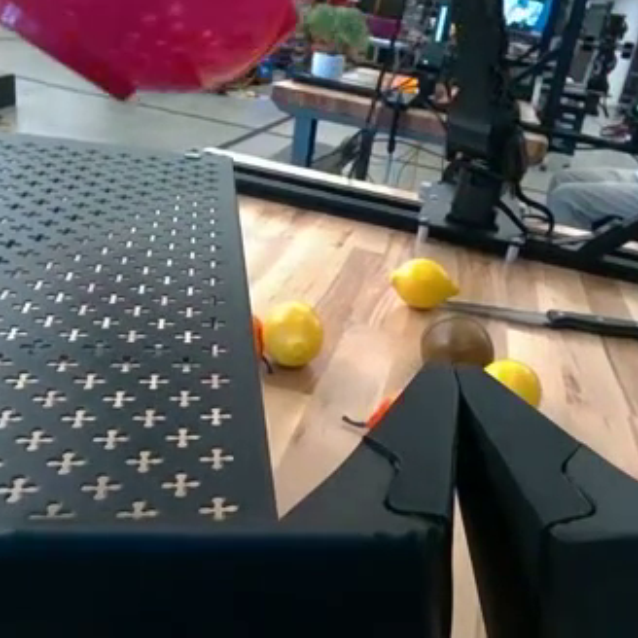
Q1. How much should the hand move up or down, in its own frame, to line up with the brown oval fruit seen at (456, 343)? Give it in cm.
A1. Down by 12.7 cm.

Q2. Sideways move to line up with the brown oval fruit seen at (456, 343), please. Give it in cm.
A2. Right by 3.3 cm.

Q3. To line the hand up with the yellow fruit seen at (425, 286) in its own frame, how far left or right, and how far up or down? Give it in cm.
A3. Right by 1.7 cm, down by 12.9 cm.

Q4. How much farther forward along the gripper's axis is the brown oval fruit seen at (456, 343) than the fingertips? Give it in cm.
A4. 30.4 cm.

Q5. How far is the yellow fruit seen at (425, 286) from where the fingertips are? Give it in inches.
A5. 17.6 in.

